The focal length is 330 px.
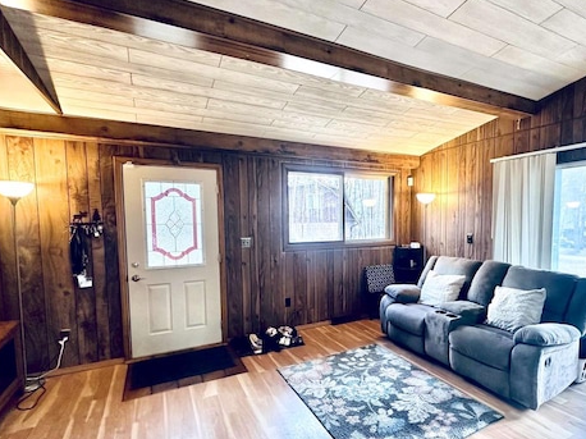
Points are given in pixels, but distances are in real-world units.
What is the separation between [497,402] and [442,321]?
78 centimetres

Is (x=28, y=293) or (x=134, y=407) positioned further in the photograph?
(x=28, y=293)

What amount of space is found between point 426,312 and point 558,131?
2256mm

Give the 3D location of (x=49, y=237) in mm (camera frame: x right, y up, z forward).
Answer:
(-2207, -190, 3414)

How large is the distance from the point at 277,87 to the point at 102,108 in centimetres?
156

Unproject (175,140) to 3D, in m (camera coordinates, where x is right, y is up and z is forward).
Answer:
(-1.17, 0.80, 3.72)

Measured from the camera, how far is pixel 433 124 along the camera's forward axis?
12.8 feet

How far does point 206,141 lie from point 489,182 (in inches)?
130

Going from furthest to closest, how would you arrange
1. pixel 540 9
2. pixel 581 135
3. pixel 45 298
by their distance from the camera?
pixel 45 298, pixel 581 135, pixel 540 9

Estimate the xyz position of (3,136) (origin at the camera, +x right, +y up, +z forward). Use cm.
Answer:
(-246, 70, 332)

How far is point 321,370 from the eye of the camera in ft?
10.2

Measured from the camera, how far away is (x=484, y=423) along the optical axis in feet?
6.87

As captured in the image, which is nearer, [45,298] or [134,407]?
[134,407]

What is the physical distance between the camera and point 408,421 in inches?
86.1

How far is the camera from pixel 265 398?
8.81 feet

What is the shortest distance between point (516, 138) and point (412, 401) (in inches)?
118

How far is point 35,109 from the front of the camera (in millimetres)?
3246

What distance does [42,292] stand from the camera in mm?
3399

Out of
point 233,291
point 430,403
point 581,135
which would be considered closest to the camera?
point 430,403

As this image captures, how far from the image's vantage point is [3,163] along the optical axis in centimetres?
331

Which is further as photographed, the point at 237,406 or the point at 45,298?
the point at 45,298

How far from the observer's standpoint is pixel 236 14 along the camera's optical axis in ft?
6.99

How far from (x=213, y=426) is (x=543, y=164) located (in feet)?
12.5
